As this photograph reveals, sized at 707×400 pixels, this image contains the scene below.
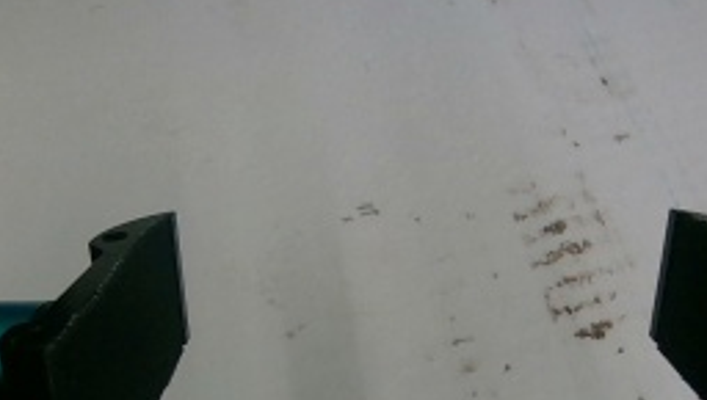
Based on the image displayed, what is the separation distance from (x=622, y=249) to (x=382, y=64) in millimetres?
137

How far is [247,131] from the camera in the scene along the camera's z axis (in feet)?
0.878

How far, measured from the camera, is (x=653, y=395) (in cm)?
23.1

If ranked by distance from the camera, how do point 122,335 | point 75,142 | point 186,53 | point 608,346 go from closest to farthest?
point 122,335 < point 608,346 < point 75,142 < point 186,53

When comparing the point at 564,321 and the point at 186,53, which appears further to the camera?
the point at 186,53

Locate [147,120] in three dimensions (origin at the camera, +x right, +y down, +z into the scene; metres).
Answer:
(-0.091, -0.036, 0.267)

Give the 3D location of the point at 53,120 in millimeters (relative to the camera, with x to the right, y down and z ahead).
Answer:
(-131, -35, 264)

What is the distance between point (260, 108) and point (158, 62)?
0.054 m

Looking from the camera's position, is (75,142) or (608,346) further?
(75,142)

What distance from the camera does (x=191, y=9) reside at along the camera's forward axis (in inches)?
11.59

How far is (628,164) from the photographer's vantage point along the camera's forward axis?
10.82 inches

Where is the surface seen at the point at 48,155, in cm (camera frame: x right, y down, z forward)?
(-13.0, -1.9, 25.6)

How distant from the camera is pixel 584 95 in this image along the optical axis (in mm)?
289

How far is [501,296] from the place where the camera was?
0.243 m

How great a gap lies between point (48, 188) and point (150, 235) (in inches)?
7.26

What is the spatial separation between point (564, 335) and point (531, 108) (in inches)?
4.22

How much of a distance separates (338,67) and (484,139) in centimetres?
7.6

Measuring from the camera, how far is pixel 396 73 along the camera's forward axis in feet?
0.941

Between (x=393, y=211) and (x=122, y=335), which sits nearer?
(x=122, y=335)

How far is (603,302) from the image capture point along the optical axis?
246 millimetres

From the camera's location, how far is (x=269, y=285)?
0.239m

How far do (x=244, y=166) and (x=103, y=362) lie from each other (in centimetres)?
18.9

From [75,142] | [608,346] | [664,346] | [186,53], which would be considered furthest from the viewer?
[186,53]
